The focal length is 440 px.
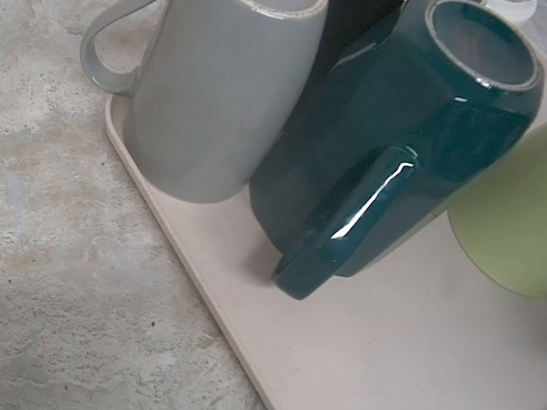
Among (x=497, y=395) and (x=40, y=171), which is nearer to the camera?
(x=40, y=171)

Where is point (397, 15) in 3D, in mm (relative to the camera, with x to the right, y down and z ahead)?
(44, -69, 200)

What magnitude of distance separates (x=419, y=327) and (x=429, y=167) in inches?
4.22

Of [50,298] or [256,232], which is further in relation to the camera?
[256,232]

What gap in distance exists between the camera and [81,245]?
7.98 inches

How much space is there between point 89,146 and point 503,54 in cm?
18.8

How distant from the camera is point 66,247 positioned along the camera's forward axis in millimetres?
199

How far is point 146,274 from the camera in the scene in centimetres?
21.2

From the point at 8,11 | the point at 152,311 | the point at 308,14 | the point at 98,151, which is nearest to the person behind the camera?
the point at 308,14

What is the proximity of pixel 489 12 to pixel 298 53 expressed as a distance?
75 millimetres

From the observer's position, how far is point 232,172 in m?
0.23

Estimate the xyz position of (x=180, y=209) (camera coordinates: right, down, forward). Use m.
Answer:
(-0.052, 0.003, 0.237)

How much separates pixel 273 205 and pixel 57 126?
12.8 centimetres

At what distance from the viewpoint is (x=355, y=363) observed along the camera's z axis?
241mm

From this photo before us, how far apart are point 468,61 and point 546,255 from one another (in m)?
0.15

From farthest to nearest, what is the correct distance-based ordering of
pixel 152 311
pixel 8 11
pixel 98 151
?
pixel 8 11, pixel 98 151, pixel 152 311

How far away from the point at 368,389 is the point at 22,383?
16.7cm

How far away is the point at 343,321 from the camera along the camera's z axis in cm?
25.0

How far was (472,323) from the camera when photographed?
11.37 inches

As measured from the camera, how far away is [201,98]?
194 mm

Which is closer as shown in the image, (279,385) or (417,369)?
(279,385)

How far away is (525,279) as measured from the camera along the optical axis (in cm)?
30.8

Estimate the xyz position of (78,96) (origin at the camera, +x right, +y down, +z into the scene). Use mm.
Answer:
(-117, -62, 246)
